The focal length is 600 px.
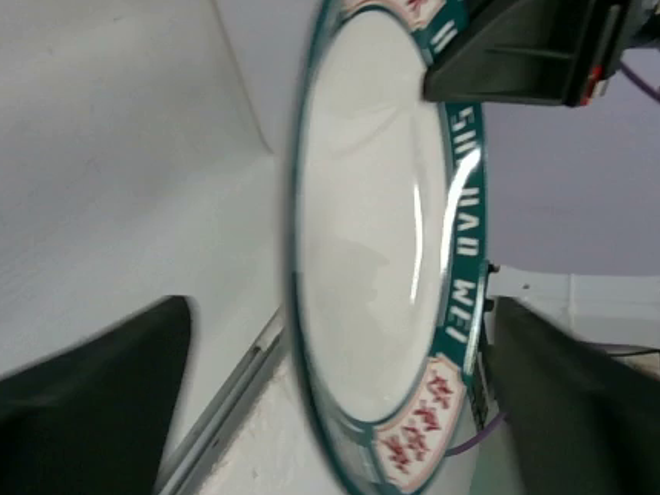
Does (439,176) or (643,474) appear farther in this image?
(439,176)

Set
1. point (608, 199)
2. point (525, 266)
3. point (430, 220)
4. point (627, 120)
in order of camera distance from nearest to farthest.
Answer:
point (430, 220)
point (627, 120)
point (608, 199)
point (525, 266)

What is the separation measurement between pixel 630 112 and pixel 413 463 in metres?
0.673

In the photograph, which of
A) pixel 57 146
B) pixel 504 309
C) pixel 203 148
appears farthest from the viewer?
pixel 203 148

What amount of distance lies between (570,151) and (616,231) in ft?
0.457

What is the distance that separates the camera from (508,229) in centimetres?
88.0

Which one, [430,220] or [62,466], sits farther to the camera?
[430,220]

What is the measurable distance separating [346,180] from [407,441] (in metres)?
0.098

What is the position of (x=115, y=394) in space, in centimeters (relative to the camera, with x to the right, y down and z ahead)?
(-3.6, 2.5, 10.3)

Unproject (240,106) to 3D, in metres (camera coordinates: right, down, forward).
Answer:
(-0.075, -0.119, 0.512)

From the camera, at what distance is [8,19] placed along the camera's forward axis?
1.064 feet

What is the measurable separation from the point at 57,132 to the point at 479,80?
238 mm

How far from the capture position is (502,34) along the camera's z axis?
255 mm

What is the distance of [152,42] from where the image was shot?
0.420 meters

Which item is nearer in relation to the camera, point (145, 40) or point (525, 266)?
point (145, 40)

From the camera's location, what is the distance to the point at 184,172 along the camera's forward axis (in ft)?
1.465

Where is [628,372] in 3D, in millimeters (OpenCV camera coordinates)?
(47, 20, 92)

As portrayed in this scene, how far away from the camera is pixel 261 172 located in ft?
1.768

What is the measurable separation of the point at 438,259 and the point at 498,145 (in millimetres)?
585

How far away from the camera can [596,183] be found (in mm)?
797

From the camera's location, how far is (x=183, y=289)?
44.1 centimetres

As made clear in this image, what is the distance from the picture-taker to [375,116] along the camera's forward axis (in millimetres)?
228

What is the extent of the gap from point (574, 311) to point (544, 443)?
0.473 metres
